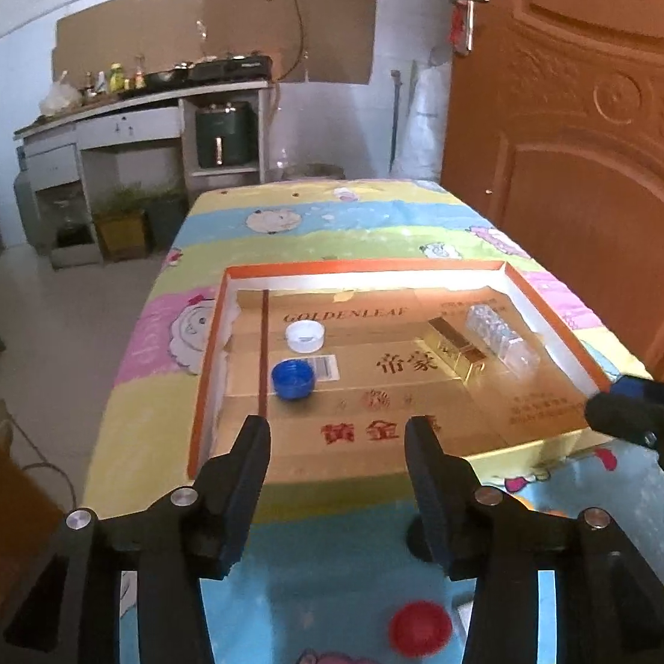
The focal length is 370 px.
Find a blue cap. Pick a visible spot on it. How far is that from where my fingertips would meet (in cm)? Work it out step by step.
Where the fingertips would meet: at (340, 425), depth ≈ 13.1 cm
Blue cap: at (294, 379), depth ≈ 25.6 cm
Ahead = object depth − fingertip depth = 25.6 − 13.1 = 12.5 cm
Right of the fingertips ≈ -3.2 cm
Down from the fingertips ≈ 0.1 cm
Straight-line distance = √(ahead² + right² + down²) = √(12.5² + (-3.2)² + 0.1²) = 12.9 cm
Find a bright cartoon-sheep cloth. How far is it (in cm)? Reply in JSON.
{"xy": [298, 618], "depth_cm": 14.3}
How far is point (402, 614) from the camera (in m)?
0.137
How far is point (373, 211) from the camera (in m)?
0.576
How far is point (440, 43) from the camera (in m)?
1.531
